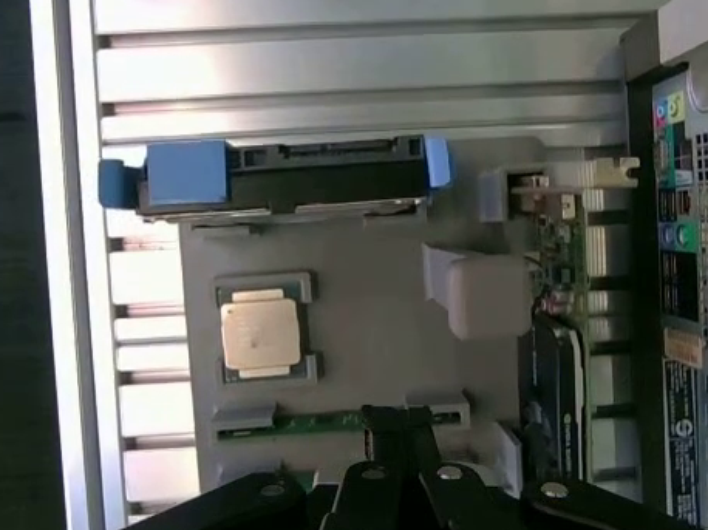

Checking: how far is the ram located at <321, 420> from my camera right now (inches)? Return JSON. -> {"answer_in": 14.0}
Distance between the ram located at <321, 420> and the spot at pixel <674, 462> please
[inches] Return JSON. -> {"answer_in": 8.3}
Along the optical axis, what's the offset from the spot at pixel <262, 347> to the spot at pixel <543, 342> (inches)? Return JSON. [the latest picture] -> {"answer_in": -1.8}
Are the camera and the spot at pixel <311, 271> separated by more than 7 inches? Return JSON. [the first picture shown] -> {"answer": true}
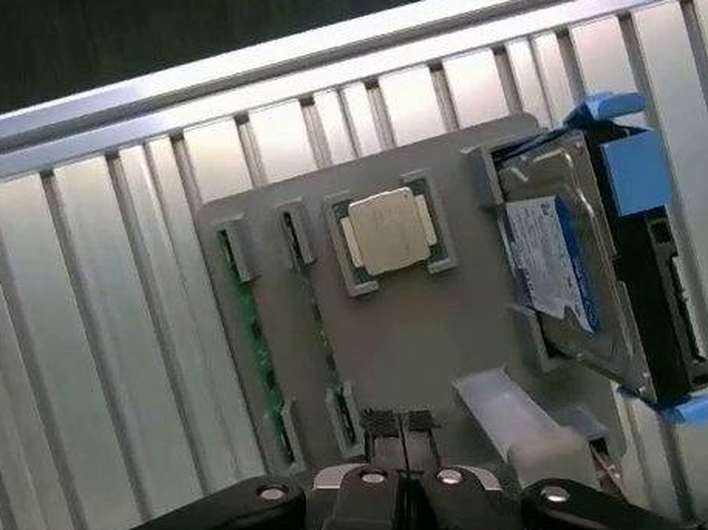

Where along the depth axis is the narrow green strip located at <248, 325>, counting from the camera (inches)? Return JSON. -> {"answer_in": 13.4}
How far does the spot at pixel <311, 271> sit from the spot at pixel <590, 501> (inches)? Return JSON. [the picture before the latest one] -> {"answer_in": 10.6}
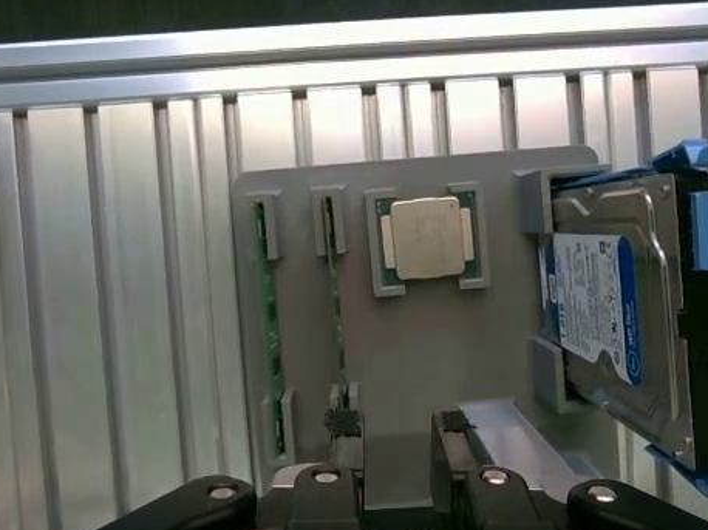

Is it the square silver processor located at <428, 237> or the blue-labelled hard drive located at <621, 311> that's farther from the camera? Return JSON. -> {"answer": "square silver processor"}
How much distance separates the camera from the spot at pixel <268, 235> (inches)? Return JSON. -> {"answer_in": 12.7}
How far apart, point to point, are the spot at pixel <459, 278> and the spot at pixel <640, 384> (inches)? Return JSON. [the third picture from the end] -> {"answer_in": 8.2}
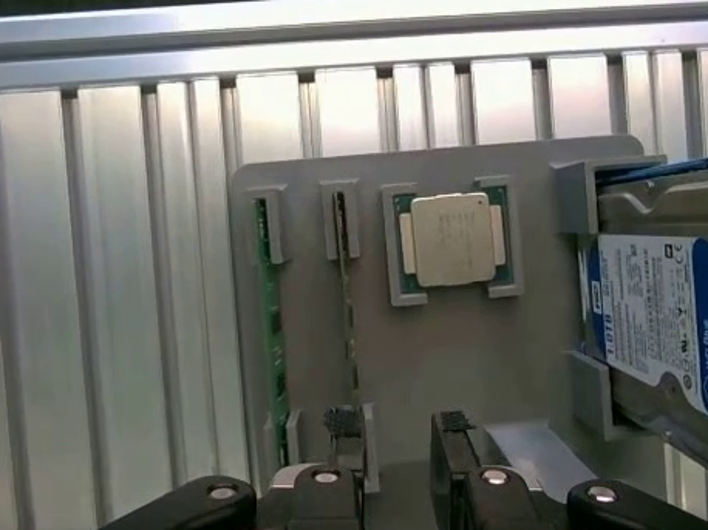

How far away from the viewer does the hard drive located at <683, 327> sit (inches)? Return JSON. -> {"answer_in": 8.2}
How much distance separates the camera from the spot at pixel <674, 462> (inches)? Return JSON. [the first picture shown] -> {"answer_in": 14.1}
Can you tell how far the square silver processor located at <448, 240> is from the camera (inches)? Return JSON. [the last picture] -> {"answer_in": 11.4}
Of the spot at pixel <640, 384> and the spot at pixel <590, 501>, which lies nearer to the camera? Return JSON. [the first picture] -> {"answer": "spot at pixel <590, 501>"}
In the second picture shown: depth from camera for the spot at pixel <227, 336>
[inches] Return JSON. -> {"answer_in": 14.6}
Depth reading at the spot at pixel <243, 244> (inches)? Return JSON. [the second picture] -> {"answer_in": 13.4}
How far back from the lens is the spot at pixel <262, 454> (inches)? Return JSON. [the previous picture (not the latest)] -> {"answer_in": 14.0}
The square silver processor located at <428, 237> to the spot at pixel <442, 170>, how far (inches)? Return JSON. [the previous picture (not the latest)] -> {"answer_in": 1.6}
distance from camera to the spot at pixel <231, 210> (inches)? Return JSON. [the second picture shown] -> {"answer_in": 14.0}
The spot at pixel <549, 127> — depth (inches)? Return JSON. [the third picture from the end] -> {"answer_in": 14.2}
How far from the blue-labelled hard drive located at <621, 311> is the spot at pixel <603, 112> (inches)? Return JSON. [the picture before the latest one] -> {"answer_in": 6.2}
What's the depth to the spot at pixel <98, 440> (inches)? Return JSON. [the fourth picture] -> {"answer_in": 12.4}
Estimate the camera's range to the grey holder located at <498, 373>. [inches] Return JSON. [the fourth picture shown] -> {"answer_in": 12.1}
